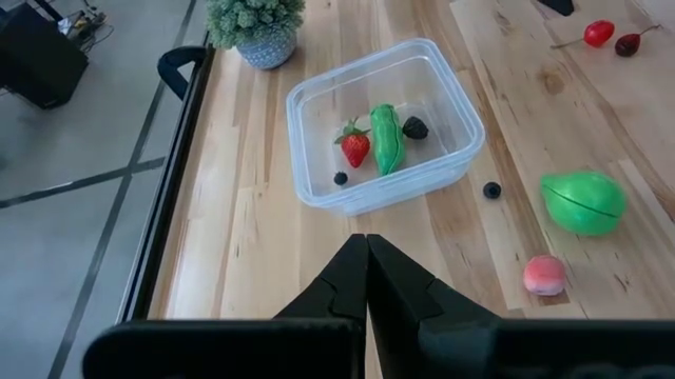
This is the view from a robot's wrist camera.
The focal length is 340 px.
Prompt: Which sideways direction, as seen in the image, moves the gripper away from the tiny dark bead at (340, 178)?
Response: right

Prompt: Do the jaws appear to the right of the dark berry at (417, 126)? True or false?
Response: False

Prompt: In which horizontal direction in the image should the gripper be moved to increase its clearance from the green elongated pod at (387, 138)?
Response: left

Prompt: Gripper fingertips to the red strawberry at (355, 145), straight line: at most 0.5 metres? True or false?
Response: True

